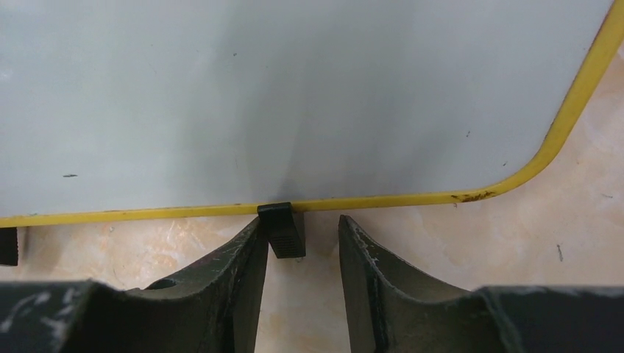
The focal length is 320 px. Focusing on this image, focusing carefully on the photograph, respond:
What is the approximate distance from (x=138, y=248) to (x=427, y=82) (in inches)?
6.24

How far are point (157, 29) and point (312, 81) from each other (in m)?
0.040

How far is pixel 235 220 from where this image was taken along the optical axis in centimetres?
15.9

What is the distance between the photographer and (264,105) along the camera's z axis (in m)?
0.092

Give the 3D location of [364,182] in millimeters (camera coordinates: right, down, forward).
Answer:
(19, 1, 114)

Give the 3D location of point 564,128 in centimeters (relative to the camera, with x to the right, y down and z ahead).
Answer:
(7.5, -1.5, 9.4)

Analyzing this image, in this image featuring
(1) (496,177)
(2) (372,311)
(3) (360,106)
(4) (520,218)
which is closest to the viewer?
(2) (372,311)

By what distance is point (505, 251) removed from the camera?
140mm

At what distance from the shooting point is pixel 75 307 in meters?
0.031

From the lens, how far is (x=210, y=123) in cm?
9.7

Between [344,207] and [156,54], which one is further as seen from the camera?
[344,207]

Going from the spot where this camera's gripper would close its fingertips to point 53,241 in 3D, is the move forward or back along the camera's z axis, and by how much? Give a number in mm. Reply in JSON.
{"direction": "forward", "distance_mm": 23}

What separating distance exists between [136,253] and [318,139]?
0.410 feet

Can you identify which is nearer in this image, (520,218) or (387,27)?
(387,27)

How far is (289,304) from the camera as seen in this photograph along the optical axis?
15.0cm

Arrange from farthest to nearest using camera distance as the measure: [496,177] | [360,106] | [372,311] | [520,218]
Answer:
[520,218]
[496,177]
[360,106]
[372,311]

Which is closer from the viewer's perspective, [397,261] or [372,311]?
[372,311]

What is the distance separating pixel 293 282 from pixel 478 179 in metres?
0.092

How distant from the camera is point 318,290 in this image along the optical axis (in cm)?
14.9

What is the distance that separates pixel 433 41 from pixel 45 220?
0.170 meters

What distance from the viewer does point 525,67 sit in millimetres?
81

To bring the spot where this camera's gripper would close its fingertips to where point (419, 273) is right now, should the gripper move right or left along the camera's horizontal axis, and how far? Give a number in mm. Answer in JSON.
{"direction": "right", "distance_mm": 32}

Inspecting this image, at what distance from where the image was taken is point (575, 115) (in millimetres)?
91

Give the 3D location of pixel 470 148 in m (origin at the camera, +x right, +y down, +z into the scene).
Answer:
(0.050, -0.010, 0.101)

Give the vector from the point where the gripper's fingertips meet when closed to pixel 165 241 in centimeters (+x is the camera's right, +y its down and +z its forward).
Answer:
(-7.2, 1.2, 1.4)

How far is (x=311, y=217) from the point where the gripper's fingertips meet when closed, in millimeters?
6

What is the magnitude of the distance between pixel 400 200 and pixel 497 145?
38mm
